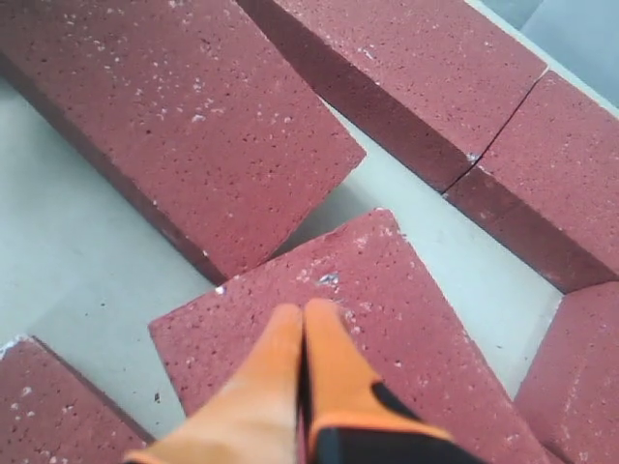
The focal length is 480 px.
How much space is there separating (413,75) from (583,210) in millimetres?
143

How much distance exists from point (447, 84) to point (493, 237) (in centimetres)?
11.4

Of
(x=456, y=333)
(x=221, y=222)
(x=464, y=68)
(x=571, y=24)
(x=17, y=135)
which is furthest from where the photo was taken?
(x=571, y=24)

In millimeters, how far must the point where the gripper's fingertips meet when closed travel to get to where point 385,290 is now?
90

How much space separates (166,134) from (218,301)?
113 millimetres

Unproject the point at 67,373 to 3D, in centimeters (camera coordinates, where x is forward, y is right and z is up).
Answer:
(21.6, -10.8, -7.2)

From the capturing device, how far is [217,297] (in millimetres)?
197

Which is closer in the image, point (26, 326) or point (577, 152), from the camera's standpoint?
point (26, 326)

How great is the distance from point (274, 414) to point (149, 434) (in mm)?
220

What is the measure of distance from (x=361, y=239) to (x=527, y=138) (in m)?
0.184

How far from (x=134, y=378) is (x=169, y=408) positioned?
0.025 meters

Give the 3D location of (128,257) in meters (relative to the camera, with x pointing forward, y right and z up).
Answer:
(0.288, -0.108, -0.027)

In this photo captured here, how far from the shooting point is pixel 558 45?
0.422 meters

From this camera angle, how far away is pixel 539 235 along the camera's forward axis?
31.8cm

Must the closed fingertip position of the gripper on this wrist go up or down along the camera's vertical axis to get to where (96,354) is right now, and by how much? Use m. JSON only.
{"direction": "down", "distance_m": 0.046}

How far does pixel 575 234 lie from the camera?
306mm

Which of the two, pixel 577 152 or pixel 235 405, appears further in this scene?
pixel 577 152

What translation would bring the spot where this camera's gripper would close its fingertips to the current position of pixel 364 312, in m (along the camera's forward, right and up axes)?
(0.079, 0.024, -0.010)

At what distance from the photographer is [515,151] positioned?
32.3 centimetres

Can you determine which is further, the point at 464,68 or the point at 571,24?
the point at 571,24

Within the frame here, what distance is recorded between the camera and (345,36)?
1.078 ft

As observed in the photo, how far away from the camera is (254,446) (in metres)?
0.061

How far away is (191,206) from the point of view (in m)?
0.259

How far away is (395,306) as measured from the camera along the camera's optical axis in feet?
0.661

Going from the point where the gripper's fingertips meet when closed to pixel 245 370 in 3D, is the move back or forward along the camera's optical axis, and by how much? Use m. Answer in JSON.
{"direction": "back", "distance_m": 0.037}

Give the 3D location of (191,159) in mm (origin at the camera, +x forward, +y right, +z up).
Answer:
(265, -64, 30)

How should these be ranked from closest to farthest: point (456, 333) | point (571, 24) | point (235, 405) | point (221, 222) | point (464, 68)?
point (235, 405) → point (456, 333) → point (221, 222) → point (464, 68) → point (571, 24)
